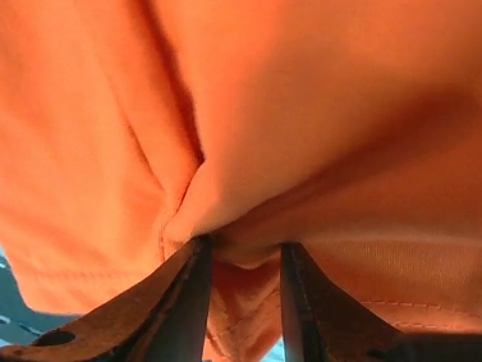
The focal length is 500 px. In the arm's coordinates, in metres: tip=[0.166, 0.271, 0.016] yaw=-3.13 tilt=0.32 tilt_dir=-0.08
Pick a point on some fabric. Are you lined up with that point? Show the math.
Fabric: at (395, 76)
Spot straight below the gripper: (243, 245)
Error right in the image ≈ 0.032 m
Error up in the image ≈ 0.066 m
Image right, in the arm's axes = (cos(yaw), sin(yaw)) = (cos(-3.13), sin(-3.13)) = (-1.000, -0.012)
Image up, in the arm's axes = (-sin(yaw), cos(yaw)) = (0.012, -1.000)
Move = error right · image right + error up · image up = 0.032 · (-1.000, -0.012) + 0.066 · (0.012, -1.000) = (-0.031, -0.066) m
New position = tip + move = (0.166, 0.271) + (-0.031, -0.066) = (0.135, 0.205) m
Distance to move = √((-0.031)² + (-0.066)²) = 0.073 m
Lined up (within 0.02 m)? 0.073 ≥ 0.02, so no
